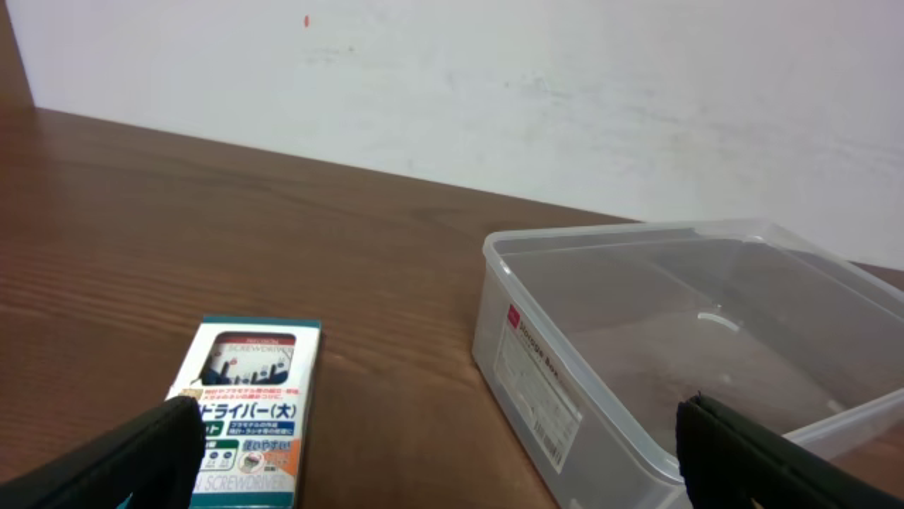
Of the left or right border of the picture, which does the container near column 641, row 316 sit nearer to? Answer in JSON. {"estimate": "right"}
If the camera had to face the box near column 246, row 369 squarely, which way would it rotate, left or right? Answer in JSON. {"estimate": "left"}
